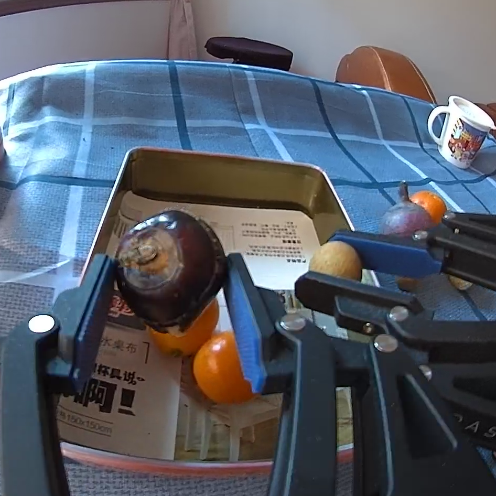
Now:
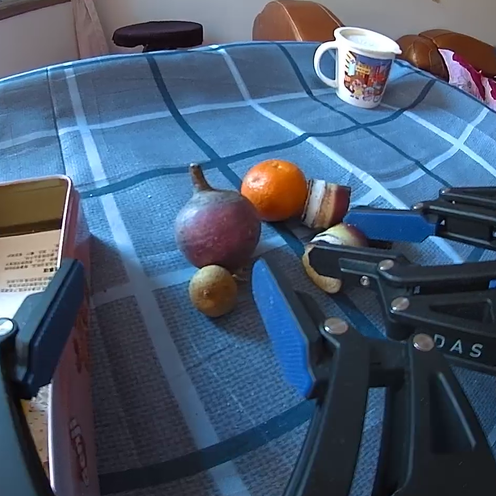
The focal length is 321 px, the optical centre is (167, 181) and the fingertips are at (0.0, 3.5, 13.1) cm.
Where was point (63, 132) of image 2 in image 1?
[249, 127]
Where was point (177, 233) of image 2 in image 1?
[390, 229]
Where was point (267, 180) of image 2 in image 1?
[428, 204]
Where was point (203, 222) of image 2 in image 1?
[413, 222]
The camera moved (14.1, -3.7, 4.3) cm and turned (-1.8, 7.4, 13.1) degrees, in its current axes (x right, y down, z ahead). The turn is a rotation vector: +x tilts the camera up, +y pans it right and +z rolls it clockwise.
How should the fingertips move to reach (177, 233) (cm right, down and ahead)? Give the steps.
Match in image 1: (390, 229)
Lens distortion: too large to triangulate
Depth by eye ≈ 17.6 cm
Right of the camera = (x − centre x) × depth / focal length = (177 − 167) × 17.6 / 321 = 0.5 cm
Down from the camera = (y − centre y) × depth / focal length = (233 − 181) × 17.6 / 321 = 2.9 cm
Offset = (right, down, depth) − fingertips = (0.5, 2.9, 17.6) − (0.0, 3.5, 13.1) = (0.5, -0.6, 4.5) cm
Between the fingers? no
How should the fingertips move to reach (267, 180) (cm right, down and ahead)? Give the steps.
Match in image 1: (428, 204)
Lens distortion: too large to triangulate
Depth by eye ≈ 20.8 cm
Right of the camera ≈ 6.7 cm
Down from the camera ≈ -0.1 cm
Offset = (right, down, depth) − fingertips = (6.7, -0.1, 20.8) − (0.0, 3.5, 13.1) = (6.7, -3.6, 7.7) cm
Between the fingers? no
